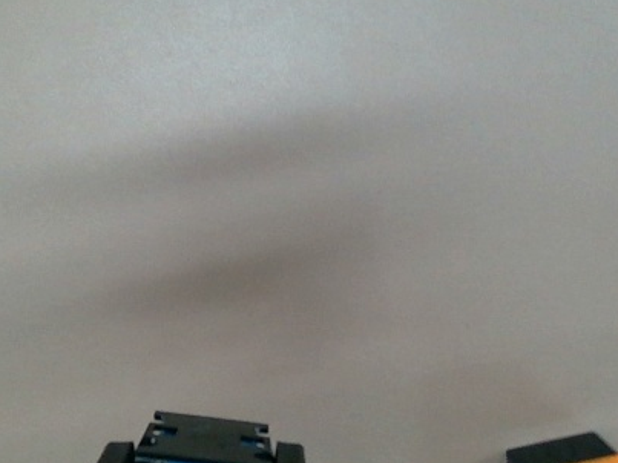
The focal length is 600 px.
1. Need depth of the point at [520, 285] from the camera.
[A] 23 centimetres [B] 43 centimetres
B
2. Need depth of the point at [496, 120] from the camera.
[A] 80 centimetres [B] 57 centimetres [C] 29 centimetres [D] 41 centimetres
D
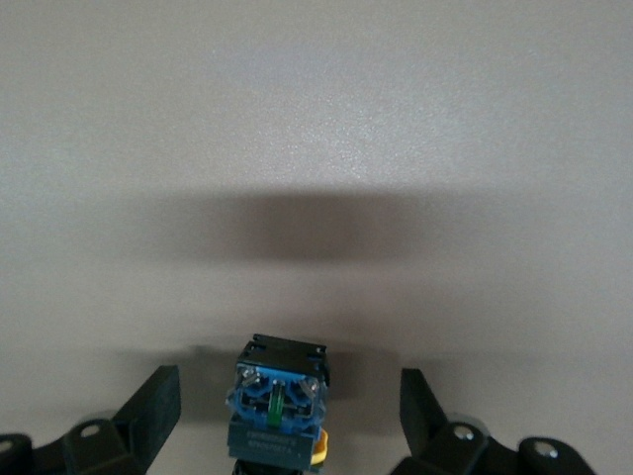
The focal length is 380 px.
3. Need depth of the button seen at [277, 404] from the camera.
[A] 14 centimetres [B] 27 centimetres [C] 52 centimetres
A
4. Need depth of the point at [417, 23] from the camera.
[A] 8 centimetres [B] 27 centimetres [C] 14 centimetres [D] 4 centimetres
C
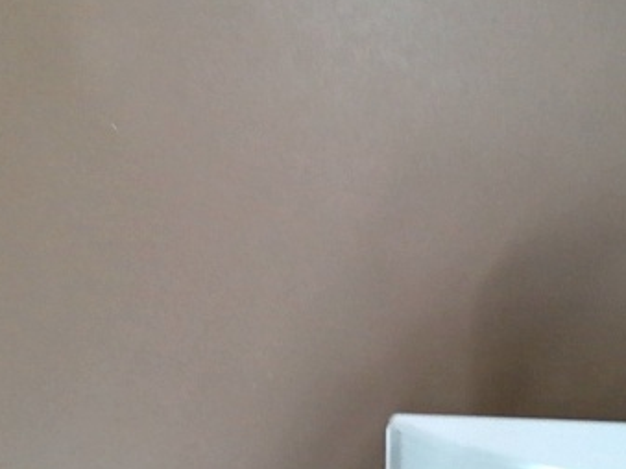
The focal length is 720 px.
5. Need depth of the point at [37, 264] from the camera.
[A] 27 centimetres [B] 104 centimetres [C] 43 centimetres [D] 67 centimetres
C
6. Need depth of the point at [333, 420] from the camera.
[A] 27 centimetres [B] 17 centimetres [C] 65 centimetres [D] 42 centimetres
D
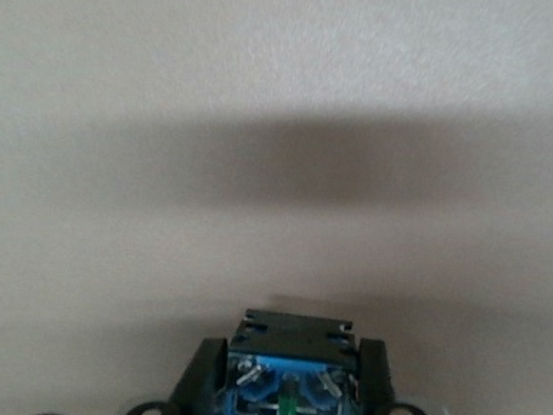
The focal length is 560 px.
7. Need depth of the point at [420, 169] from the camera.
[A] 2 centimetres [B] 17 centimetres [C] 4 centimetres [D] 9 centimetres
B
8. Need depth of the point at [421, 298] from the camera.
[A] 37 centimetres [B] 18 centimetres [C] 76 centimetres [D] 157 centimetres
B
